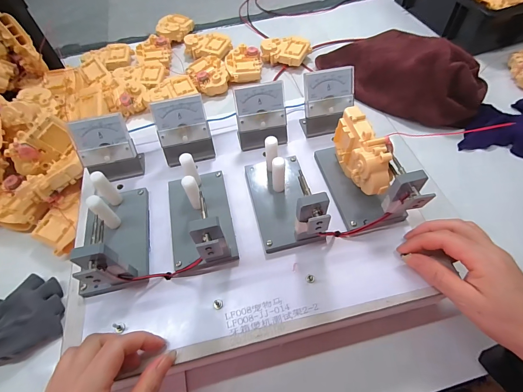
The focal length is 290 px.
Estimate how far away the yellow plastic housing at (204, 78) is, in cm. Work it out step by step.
Edge pixels: (198, 58), (223, 93)
Physical size ≈ 8.4 cm
Size in the image = √((223 - 198)² + (93 - 58)²) = 43 px
Distance = focal length · physical size / size in the image = 290 · 8.4 / 43 = 56.7 cm
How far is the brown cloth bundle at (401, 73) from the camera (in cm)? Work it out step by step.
Edge pixels: (315, 59), (479, 109)
Physical size ≈ 30.6 cm
Size in the image = √((479 - 315)² + (109 - 59)²) = 171 px
Distance = focal length · physical size / size in the image = 290 · 30.6 / 171 = 51.9 cm
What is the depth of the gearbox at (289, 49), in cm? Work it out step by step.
Edge pixels: (261, 51), (311, 51)
Physical size ≈ 10.4 cm
Size in the image = 311 - 261 = 50 px
Distance = focal length · physical size / size in the image = 290 · 10.4 / 50 = 60.3 cm
